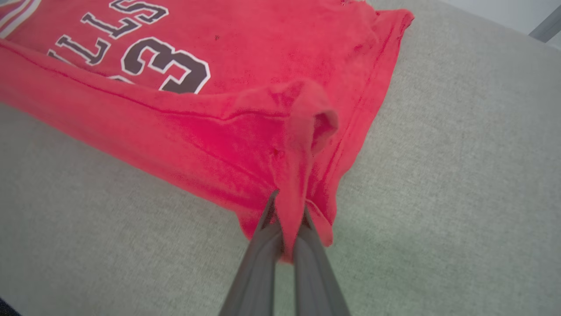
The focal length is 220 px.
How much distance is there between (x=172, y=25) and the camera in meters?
0.195

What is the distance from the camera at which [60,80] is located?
0.561 ft

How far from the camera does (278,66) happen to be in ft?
0.596

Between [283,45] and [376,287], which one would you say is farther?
[283,45]

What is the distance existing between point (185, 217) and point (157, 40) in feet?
0.512

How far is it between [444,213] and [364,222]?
61mm

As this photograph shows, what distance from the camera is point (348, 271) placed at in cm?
14.5

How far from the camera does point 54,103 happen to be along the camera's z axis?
0.165 metres

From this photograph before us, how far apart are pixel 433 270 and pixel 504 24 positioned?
1.028 feet

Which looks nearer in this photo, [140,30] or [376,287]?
[376,287]

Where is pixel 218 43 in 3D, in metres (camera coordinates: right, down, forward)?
(-0.054, -0.101, 0.189)

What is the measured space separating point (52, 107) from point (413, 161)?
29.2cm

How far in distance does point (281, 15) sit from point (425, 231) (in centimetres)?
21.8

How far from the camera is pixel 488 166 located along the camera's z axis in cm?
16.8

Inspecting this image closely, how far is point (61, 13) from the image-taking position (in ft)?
0.675

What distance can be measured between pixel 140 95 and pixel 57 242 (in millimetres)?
131

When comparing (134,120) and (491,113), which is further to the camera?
(491,113)

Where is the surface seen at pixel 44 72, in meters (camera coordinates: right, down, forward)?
(-0.204, -0.074, 0.175)

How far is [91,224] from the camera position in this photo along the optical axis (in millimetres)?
159

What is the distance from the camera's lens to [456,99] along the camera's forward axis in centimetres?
18.8

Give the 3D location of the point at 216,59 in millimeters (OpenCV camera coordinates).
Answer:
(-53, -84, 183)
